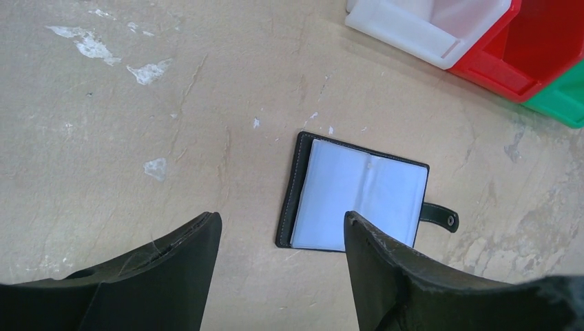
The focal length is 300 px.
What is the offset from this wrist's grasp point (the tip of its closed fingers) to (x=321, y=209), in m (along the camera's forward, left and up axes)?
(0.120, -0.030, -0.012)

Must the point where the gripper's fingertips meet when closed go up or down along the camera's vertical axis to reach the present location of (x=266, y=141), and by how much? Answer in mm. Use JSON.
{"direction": "up", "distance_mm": 48}

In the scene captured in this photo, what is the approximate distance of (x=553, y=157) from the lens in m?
0.416

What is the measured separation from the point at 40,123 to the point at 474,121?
41.0cm

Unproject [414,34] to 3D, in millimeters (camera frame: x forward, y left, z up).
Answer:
(256, -103, 117)

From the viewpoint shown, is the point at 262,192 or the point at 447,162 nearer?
the point at 262,192

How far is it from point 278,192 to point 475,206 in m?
0.257

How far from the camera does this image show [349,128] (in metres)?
0.283

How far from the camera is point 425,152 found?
322 millimetres

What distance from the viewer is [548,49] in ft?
1.014

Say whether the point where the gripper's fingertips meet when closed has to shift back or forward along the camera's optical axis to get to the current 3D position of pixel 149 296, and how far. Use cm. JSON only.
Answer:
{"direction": "back", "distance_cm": 7.3}

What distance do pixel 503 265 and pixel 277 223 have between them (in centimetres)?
33.2

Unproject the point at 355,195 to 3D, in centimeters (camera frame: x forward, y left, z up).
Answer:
(28.2, -5.6, -2.6)

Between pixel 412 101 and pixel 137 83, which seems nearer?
pixel 137 83

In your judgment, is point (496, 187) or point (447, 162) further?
point (496, 187)

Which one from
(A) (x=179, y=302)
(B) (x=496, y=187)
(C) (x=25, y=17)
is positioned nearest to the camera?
(A) (x=179, y=302)

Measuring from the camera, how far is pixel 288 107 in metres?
0.257

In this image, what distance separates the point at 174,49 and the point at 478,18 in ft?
0.829

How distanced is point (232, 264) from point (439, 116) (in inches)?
10.41

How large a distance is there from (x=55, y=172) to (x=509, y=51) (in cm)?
45.8

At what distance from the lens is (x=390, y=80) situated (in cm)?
29.7

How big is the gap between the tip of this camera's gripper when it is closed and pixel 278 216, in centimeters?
11.5

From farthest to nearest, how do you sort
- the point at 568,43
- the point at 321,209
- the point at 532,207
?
the point at 532,207
the point at 568,43
the point at 321,209

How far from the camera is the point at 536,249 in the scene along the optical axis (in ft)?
1.368

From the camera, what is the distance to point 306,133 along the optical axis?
10.18 inches

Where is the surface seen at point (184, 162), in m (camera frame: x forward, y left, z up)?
(0.228, 0.086, 0.005)

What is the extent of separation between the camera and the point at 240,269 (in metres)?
0.252
